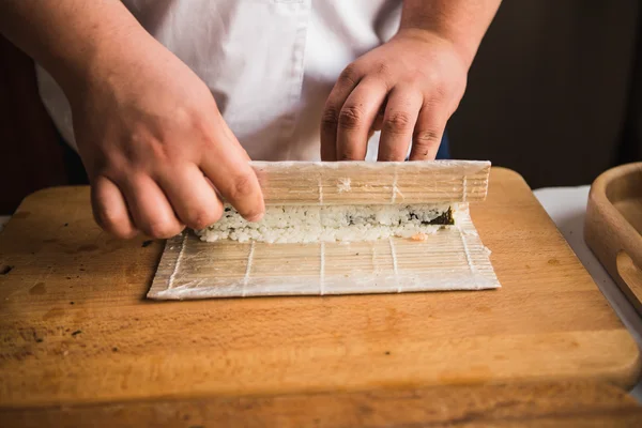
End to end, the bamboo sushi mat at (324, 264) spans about 245 millimetres.
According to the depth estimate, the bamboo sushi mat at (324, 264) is 651 millimetres from the camera.
